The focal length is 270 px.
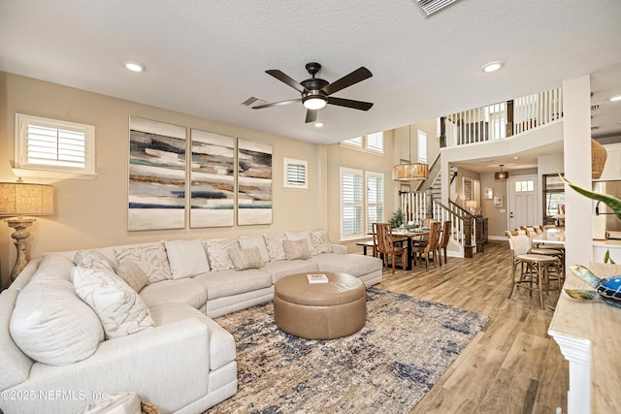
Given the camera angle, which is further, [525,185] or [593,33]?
[525,185]

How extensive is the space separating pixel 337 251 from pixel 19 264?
431 cm

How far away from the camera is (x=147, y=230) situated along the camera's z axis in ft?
12.5

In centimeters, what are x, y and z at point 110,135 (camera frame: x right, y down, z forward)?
(-258, -93, 349)

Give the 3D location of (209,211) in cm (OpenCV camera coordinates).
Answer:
(-164, 8, 436)

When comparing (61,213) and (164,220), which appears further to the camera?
(164,220)

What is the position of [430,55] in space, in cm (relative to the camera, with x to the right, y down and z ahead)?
(113, -142, 254)

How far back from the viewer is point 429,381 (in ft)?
6.88

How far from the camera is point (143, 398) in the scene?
1552mm

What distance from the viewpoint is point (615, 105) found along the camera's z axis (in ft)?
12.8

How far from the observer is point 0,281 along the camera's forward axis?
2541 millimetres

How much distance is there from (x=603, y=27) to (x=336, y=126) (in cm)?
321

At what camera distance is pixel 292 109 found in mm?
3904

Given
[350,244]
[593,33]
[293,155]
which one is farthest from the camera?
[350,244]

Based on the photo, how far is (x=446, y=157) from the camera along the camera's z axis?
308 inches

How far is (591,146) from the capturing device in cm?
293

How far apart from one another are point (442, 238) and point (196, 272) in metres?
5.29

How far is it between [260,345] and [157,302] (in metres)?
1.08

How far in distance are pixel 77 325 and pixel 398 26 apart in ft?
9.60

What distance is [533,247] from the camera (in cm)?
508

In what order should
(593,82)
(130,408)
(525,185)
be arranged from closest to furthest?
(130,408)
(593,82)
(525,185)

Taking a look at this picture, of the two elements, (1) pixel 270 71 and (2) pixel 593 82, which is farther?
(2) pixel 593 82

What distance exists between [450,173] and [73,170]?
888 centimetres
